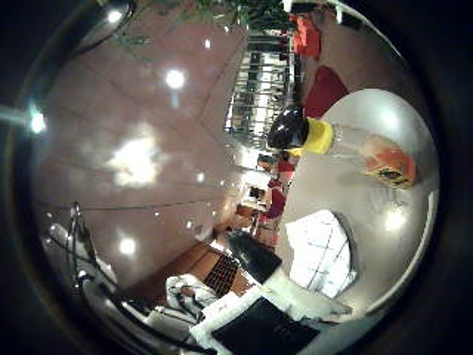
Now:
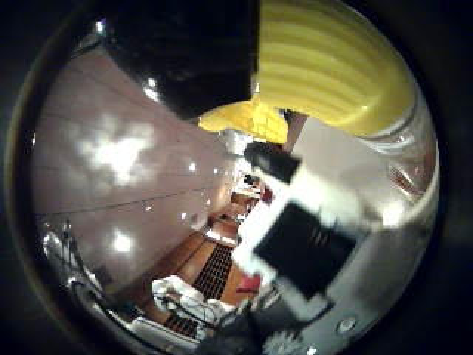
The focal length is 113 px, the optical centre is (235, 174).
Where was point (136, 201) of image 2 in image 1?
[145, 207]
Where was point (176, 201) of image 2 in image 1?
[183, 210]
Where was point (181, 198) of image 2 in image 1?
[187, 208]
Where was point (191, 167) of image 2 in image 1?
[199, 178]
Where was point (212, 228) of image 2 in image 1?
[216, 239]
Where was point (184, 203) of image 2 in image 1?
[190, 212]
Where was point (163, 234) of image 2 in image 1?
[168, 241]
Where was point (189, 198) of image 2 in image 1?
[196, 208]
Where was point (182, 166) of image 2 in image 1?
[191, 176]
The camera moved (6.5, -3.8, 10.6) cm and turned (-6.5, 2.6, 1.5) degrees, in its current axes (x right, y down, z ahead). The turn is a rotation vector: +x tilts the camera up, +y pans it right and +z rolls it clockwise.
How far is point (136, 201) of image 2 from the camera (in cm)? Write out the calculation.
Same point in image 1: (145, 207)
Lens distortion: too large to triangulate
Depth ~ 180.2 cm
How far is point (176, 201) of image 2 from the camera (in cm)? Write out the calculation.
Same point in image 1: (183, 210)
Lens distortion: too large to triangulate
Depth ~ 307.6 cm
